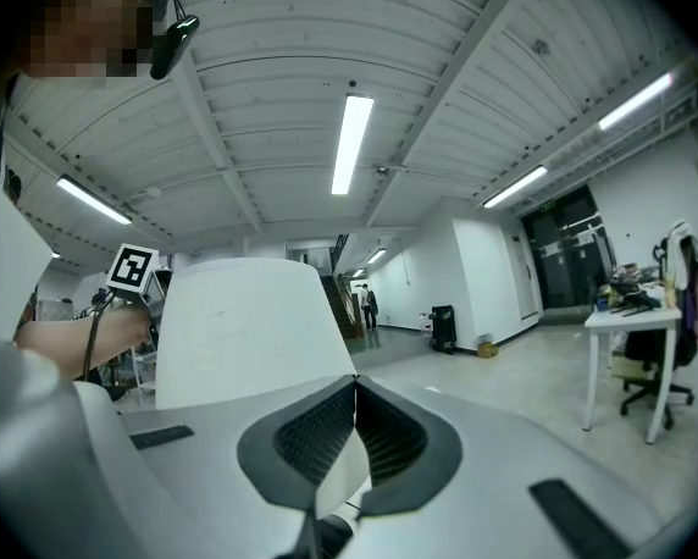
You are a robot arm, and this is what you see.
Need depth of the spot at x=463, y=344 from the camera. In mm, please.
Close to 2838 mm.
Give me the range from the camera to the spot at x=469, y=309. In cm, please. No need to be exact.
Around 271 cm.
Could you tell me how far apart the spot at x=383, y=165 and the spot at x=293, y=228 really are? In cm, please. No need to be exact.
Around 207 cm, point to point.
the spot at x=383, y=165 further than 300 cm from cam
no
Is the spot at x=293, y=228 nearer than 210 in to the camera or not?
yes
